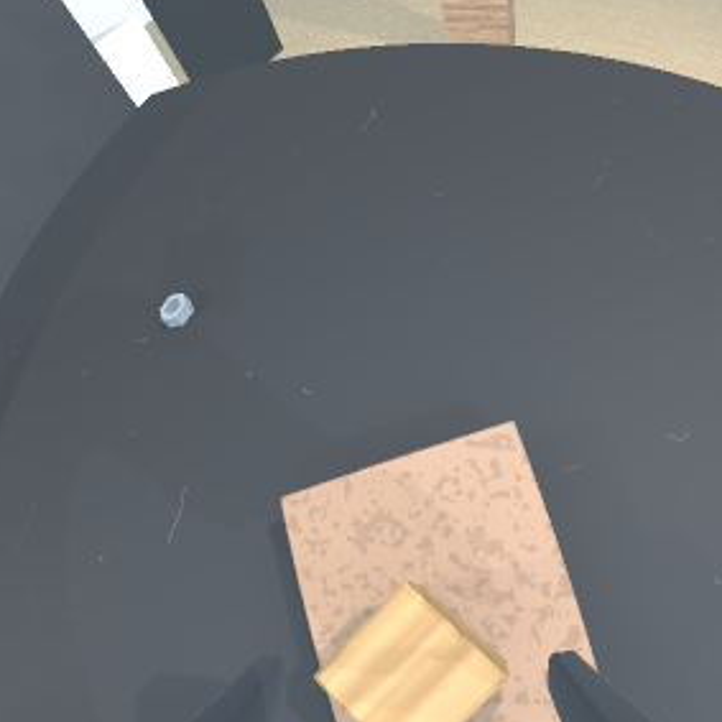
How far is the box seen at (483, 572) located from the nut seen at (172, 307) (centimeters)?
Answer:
Around 21.4 cm
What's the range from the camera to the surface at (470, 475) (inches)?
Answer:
Around 5.7 in
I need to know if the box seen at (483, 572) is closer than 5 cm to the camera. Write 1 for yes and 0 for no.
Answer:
0
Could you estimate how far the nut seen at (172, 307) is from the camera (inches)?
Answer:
Around 10.0 in
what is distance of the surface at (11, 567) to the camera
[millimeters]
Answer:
Around 217 mm
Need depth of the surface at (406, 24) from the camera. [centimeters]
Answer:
Around 200.0 cm
